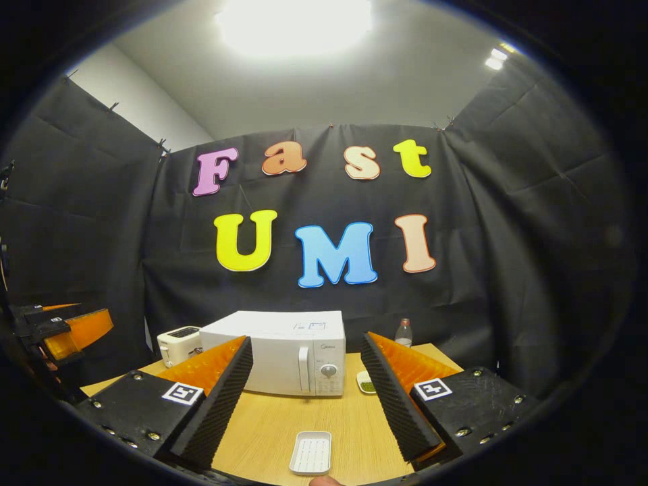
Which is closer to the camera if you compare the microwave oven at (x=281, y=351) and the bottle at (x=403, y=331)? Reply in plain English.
Closer: the microwave oven
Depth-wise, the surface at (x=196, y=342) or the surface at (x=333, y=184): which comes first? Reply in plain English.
The surface at (x=196, y=342) is closer to the camera.
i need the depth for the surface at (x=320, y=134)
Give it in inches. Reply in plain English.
About 42.9 inches from the camera.
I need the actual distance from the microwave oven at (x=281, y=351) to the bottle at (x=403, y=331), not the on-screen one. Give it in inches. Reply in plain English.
16.4 inches
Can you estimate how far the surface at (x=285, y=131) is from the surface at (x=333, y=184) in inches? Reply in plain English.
Straight line: 19.8 inches.
